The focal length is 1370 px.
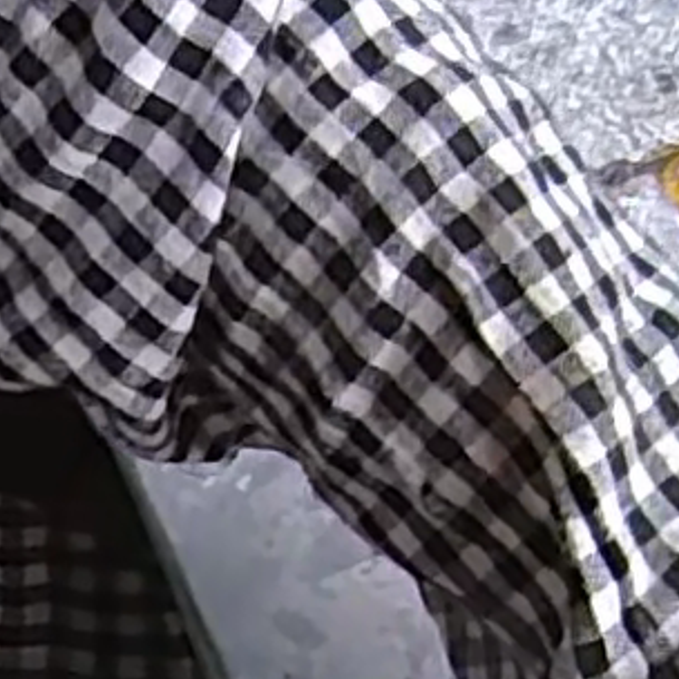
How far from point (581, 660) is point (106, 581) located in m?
0.283

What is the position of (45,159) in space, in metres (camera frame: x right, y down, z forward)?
(-0.048, -0.029, 0.224)

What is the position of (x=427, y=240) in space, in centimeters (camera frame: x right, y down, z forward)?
(1.4, -1.6, 22.1)

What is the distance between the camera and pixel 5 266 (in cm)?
24.5

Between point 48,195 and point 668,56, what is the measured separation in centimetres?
28.4

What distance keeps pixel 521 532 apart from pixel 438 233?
0.166 feet

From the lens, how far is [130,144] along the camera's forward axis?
22.2 centimetres

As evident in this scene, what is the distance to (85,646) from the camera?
447 mm

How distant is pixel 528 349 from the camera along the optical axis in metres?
0.216

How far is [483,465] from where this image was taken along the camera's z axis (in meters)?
0.224

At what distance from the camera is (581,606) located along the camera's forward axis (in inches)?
8.20

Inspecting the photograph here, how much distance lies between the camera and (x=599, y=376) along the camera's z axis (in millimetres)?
214

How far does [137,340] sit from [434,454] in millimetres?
55

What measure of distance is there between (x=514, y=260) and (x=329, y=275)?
31 mm

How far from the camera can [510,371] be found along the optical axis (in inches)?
8.53

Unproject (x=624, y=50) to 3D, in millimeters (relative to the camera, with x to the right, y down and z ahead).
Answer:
(97, -98, 455)

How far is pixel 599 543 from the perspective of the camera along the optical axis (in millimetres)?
208

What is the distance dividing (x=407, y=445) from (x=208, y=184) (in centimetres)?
5.4
